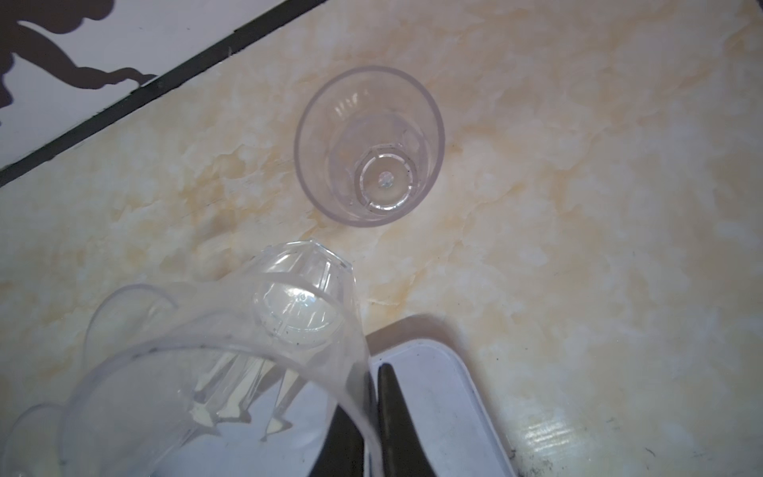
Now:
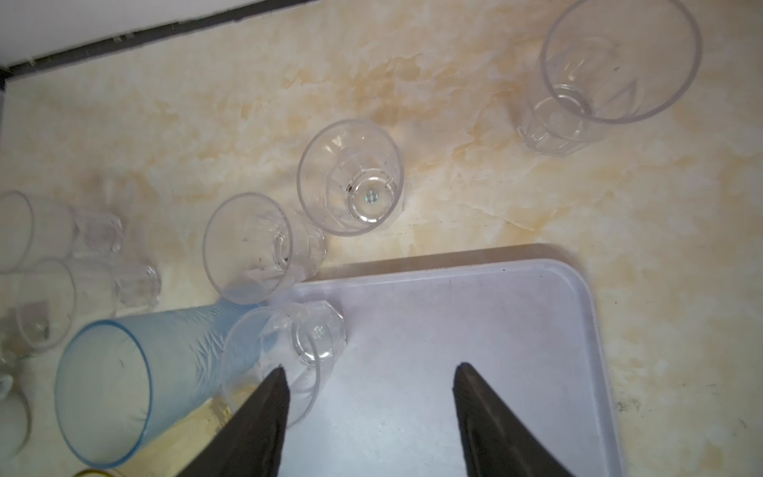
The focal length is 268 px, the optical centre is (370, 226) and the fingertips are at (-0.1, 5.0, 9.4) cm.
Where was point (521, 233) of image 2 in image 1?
[388, 311]
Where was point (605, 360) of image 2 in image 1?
[500, 430]
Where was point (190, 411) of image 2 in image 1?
out of view
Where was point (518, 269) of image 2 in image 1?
[395, 354]
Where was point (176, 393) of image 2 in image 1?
out of view
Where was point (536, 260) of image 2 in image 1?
[408, 342]
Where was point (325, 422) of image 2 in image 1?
out of view
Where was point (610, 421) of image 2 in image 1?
out of view
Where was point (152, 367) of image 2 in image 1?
out of view
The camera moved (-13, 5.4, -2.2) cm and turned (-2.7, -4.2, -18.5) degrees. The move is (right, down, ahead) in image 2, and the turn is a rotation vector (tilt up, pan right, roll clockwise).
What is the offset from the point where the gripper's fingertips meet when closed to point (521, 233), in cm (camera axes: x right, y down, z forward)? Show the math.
Match in image 1: (388, 311)
Lens distortion: small
With the camera's turn undone = (388, 311) rotated by (2.7, 4.2, 18.5) degrees = (381, 302)
Parallax in x = 381 − 521 = -140 px
Pixels from centre = 381 − 370 = 11 px
Depth = (focal length × move right − pixels from centre × move ahead) / parallax = (268 × (-13) − 11 × (-2.2)) / (-140) = (-3484 − (-24.2)) / (-140) = -3459.8 / (-140) = 24.7 cm
Right of the camera = (x − centre x) × depth / focal length = (521 − 370) × 24.7 / 268 = 13.9 cm
Down from the camera = (y − centre y) × depth / focal length = (233 − 226) × 24.7 / 268 = 0.6 cm
Offset = (right, down, depth) − fingertips = (13.9, 0.6, 24.7) − (-0.1, 5.0, 9.4) = (14.0, -4.4, 15.3) cm
Between the fingers? no
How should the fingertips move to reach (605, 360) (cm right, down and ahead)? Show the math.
Match in image 1: (500, 430)
Lens distortion: small
With the camera's turn undone = (500, 430) rotated by (2.7, 4.2, 18.5) degrees = (449, 449)
Parallax in x = 449 − 605 = -156 px
Pixels from centre = 449 − 370 = 79 px
Depth = (focal length × move right − pixels from centre × move ahead) / parallax = (268 × (-13) − 79 × (-2.2)) / (-156) = (-3484 − (-173.8)) / (-156) = -3310.2 / (-156) = 21.2 cm
Right of the camera ≈ 18.7 cm
Down from the camera ≈ 9.9 cm
Offset = (right, down, depth) − fingertips = (18.7, 9.9, 21.2) − (-0.1, 5.0, 9.4) = (18.8, 4.9, 11.8) cm
Between the fingers? no
